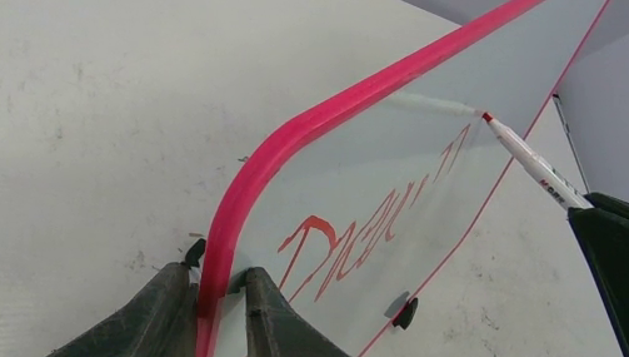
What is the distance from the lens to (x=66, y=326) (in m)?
0.320

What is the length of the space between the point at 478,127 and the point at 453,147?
0.030 m

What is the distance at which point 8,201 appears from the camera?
1.075 ft

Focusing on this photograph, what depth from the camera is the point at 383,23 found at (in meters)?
0.719

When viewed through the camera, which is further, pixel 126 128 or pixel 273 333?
pixel 126 128

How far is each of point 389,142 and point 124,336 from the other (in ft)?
0.389

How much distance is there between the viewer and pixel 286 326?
9.7 centimetres

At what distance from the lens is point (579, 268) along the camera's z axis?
791 mm

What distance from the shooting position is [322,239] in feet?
0.588

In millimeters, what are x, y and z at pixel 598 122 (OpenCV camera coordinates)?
(473, -92, 995)

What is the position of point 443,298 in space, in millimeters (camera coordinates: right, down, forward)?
(131, 125, 575)

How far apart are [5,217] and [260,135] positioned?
239mm

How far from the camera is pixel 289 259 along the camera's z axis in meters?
0.163

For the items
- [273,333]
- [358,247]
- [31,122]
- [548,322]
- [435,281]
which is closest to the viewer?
[273,333]

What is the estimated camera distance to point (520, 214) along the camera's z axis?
29.40 inches

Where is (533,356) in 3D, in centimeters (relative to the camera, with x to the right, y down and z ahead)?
(24.4, 20.1, 63.7)

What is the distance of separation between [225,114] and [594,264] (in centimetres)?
31.0

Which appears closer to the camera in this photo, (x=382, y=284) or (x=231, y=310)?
(x=231, y=310)

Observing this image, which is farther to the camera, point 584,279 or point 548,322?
point 584,279

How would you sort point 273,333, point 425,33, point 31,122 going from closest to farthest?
point 273,333, point 31,122, point 425,33

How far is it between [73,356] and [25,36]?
0.380m

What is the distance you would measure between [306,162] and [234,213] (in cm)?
2.6

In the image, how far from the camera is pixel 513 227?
0.724 meters
